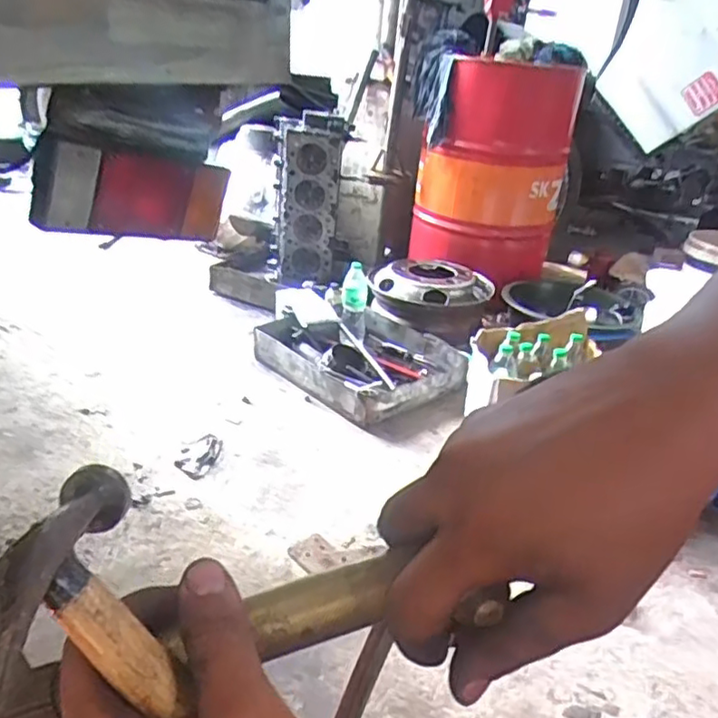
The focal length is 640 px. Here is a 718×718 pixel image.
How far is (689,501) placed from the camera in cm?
23.4

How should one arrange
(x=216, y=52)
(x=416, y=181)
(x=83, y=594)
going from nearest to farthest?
(x=83, y=594) < (x=216, y=52) < (x=416, y=181)

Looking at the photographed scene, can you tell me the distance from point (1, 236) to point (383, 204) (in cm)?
118.2

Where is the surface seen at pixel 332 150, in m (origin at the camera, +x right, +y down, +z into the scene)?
(-0.077, -0.598, 1.841)

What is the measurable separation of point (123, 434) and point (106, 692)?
1290 millimetres

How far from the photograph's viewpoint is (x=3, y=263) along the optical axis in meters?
1.934

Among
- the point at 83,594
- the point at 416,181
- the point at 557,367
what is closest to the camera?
the point at 83,594

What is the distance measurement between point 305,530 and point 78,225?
2.221 ft

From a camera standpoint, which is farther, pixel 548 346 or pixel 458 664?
pixel 548 346

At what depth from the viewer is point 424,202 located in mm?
2056

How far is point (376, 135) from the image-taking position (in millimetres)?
1999

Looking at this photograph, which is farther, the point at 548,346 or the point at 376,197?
the point at 376,197

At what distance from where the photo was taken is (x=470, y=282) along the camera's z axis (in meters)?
1.870

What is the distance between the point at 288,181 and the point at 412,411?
2.713 ft

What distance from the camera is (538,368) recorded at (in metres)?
1.415

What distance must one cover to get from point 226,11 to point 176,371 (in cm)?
103.1

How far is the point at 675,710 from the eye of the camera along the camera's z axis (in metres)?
0.975

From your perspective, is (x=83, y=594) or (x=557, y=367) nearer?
(x=83, y=594)

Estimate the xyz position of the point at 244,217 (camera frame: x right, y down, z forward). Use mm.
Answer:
(-417, -515, 2325)

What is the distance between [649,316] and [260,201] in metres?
1.362

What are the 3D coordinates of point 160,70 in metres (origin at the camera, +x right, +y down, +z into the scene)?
(-0.272, -0.396, 0.878)

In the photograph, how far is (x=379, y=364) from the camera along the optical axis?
66.84 inches

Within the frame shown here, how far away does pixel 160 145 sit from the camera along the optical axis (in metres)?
0.926
